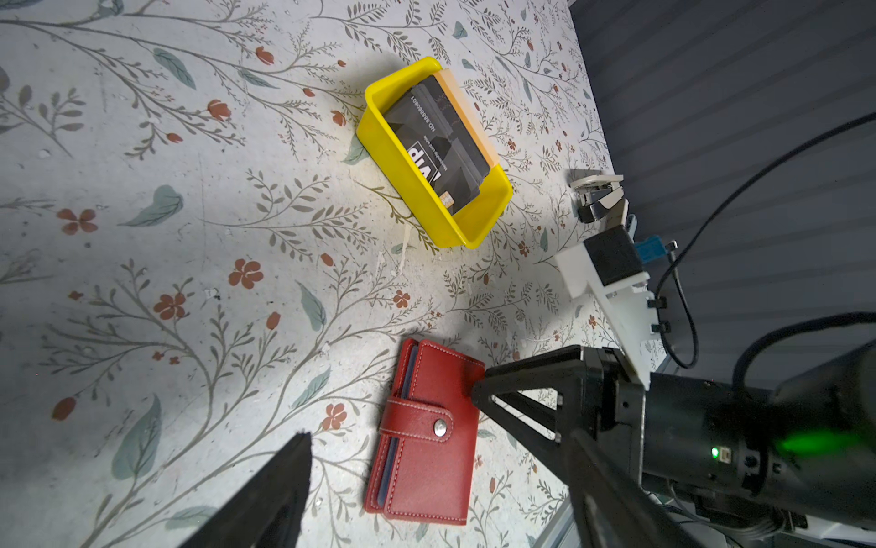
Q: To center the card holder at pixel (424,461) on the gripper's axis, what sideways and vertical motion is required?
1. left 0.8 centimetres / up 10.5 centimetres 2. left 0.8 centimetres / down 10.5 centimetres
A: 2.
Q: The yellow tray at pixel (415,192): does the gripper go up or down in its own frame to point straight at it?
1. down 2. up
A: 2.
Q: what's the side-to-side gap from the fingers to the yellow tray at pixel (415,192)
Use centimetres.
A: Left 1.6 centimetres
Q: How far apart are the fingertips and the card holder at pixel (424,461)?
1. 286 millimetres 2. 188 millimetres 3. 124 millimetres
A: 3.
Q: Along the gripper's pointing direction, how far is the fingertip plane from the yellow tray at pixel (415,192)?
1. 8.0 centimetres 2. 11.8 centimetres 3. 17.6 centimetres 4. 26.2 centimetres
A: 3.
